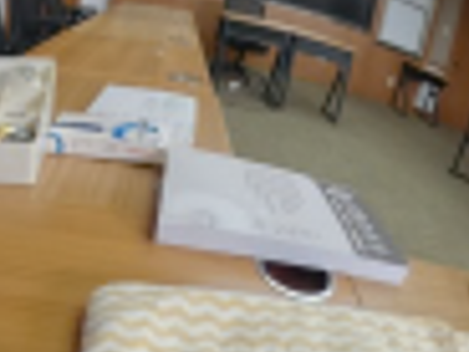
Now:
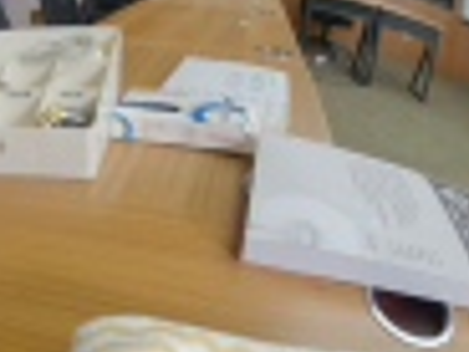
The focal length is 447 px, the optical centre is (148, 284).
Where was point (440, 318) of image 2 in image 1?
[323, 281]
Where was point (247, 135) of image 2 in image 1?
[159, 149]
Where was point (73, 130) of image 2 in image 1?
[19, 144]
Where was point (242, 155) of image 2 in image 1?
[154, 165]
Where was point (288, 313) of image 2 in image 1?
[193, 277]
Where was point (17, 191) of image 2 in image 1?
out of view
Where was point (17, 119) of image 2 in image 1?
out of view
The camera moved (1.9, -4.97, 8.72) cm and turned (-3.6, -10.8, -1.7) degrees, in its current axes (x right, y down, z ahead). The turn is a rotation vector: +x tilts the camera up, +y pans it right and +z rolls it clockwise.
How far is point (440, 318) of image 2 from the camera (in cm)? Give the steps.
In image 1: (323, 281)
Lens distortion: too large to triangulate
Depth ≈ 30.2 cm
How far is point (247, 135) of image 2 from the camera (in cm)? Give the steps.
In image 1: (159, 149)
Lens distortion: too large to triangulate
Depth ≈ 45.5 cm
